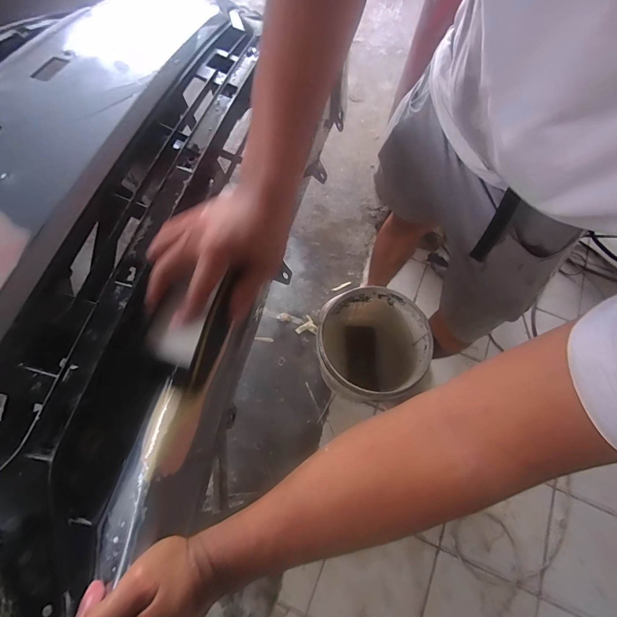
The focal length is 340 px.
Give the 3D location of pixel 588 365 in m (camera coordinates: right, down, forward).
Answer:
(0.148, 0.030, 0.183)

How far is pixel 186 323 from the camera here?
0.321m

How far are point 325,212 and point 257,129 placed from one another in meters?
1.207

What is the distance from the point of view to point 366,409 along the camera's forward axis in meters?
1.163

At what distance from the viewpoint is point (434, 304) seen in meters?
1.350

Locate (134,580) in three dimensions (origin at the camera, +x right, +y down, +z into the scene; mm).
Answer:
(-120, 188, 239)

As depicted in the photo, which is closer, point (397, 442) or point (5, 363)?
point (397, 442)

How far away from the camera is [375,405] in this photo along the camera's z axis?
3.826ft

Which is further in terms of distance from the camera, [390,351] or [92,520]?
[390,351]

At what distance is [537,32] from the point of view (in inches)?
8.44

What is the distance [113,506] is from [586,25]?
474 millimetres

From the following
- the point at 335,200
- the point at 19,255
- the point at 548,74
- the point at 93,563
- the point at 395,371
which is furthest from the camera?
the point at 335,200

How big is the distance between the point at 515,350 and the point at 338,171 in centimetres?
153.4

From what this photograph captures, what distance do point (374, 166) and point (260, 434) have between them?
1293mm

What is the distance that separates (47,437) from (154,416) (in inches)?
3.79

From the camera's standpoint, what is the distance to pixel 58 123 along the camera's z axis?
0.405 metres

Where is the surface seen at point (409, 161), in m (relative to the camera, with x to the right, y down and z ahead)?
(0.191, -0.280, 0.656)

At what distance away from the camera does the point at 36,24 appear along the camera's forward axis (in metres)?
0.618

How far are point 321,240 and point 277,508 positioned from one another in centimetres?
123.6

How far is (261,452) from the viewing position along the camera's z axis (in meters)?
1.116

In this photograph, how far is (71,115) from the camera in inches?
16.32

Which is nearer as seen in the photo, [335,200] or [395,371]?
[395,371]

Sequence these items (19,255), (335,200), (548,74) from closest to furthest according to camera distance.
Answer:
(548,74) < (19,255) < (335,200)
